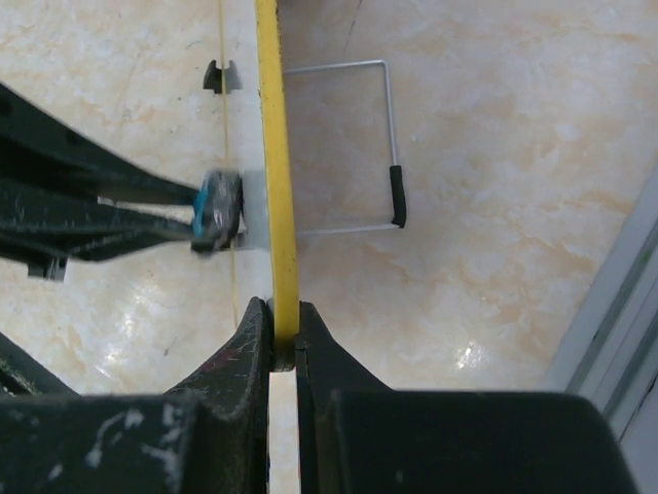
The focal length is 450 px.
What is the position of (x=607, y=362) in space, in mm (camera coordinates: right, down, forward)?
(213, 89, 351)

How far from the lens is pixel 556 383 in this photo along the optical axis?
0.343 m

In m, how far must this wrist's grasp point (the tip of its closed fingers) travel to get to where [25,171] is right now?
0.152

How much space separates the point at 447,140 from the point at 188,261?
256mm

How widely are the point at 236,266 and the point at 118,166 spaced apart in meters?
0.192

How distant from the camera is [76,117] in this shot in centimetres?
46.5

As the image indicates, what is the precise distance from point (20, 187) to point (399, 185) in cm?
27.8

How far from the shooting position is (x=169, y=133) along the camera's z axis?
1.433 ft

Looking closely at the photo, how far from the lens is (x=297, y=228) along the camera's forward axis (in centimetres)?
39.6

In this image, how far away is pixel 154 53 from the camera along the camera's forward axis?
1.489ft

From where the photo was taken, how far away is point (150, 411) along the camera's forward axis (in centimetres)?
3.2

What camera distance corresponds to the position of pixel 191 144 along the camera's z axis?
430mm

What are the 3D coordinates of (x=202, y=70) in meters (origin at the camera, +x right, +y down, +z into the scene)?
(-0.128, -0.177, 0.439)

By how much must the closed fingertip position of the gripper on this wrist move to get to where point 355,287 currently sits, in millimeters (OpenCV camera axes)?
(35, 13, 230)

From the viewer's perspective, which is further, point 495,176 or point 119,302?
point 119,302

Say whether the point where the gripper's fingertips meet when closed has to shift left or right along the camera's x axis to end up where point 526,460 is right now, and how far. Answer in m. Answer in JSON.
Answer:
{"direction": "right", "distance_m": 0.027}

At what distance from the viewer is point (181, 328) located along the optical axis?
40.5 cm

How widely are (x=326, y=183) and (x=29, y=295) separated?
336mm

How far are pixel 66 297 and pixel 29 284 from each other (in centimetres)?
5.2

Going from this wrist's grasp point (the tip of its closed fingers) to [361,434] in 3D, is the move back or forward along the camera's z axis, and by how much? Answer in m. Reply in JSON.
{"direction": "back", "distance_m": 0.116}

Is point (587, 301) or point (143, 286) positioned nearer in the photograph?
point (587, 301)

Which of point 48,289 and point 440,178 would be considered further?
point 48,289

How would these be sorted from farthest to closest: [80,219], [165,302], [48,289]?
[48,289] > [165,302] > [80,219]

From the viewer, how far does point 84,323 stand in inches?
16.88

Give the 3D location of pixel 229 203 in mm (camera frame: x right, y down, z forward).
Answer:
(-50, -22, 219)

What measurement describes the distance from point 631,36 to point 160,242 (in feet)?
1.266

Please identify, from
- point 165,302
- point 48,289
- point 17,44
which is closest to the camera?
point 165,302
